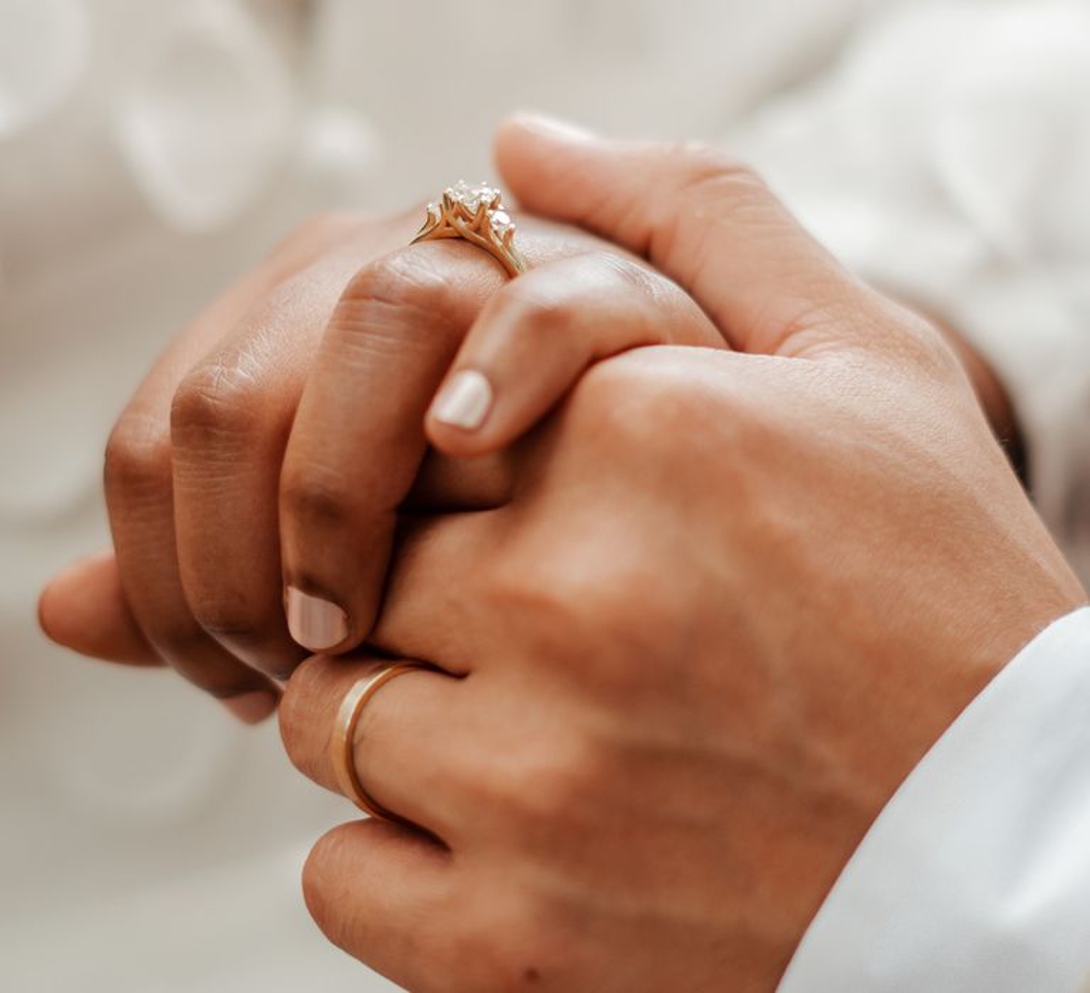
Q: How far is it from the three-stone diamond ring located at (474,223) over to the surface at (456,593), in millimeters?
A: Roughly 48 mm.
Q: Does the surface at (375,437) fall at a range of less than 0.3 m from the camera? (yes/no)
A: Yes
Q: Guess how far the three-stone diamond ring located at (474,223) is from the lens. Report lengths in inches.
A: It's about 9.5 in away.
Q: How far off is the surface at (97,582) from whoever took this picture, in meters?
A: Estimated at 0.268 m.
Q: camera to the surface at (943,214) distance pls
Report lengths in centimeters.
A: I'd say 36.3 cm.
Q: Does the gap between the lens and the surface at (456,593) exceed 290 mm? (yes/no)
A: No
